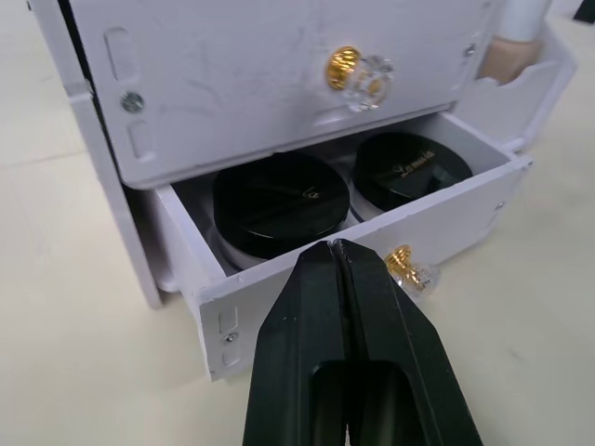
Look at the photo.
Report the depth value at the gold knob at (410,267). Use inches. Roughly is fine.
5 in
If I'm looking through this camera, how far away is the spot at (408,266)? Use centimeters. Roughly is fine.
13 cm
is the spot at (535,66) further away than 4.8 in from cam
Yes
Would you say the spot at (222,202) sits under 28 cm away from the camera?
Yes
